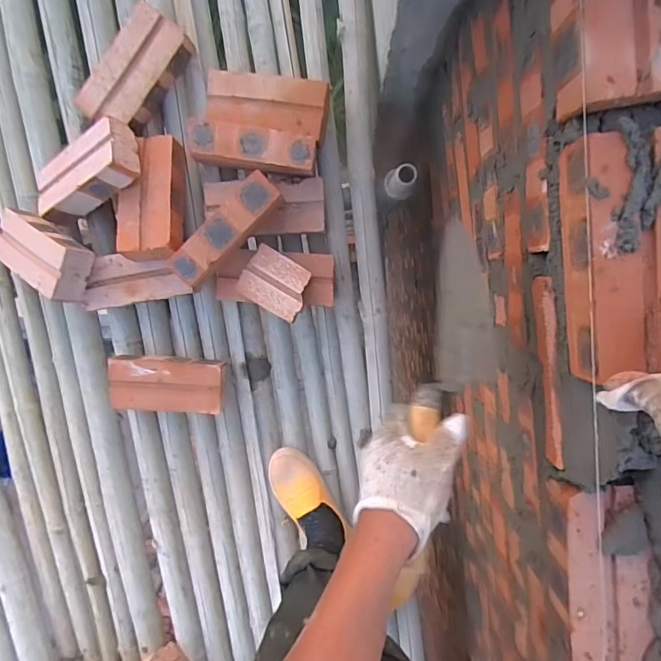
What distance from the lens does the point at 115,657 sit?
992 mm

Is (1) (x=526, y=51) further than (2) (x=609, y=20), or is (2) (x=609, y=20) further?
(1) (x=526, y=51)

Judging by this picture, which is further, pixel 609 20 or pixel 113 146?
pixel 113 146

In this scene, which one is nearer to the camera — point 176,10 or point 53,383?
point 176,10

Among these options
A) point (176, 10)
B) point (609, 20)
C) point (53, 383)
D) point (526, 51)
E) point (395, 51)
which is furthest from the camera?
point (53, 383)

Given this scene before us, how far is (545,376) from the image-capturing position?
50.0 cm

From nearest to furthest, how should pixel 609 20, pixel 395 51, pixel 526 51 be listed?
1. pixel 609 20
2. pixel 526 51
3. pixel 395 51

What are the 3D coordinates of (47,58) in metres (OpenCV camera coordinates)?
(-0.485, -0.465, 0.819)

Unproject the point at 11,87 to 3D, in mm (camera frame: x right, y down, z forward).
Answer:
(-552, -421, 826)

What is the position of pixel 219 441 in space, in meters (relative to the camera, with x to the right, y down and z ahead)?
(-0.216, 0.217, 0.914)

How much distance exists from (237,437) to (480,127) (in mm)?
672

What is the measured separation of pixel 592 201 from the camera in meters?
0.377

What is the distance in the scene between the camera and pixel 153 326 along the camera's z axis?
88.8 cm

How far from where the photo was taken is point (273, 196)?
718 millimetres

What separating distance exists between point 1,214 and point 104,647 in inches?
35.69

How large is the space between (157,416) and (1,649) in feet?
2.008

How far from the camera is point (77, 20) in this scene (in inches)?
32.16

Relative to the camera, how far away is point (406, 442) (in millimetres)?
401

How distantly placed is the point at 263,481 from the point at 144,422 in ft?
0.855

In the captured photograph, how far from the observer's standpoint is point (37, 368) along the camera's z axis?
916 millimetres

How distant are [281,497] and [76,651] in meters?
0.605

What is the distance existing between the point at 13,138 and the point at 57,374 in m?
0.435

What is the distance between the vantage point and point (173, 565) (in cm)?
96.3
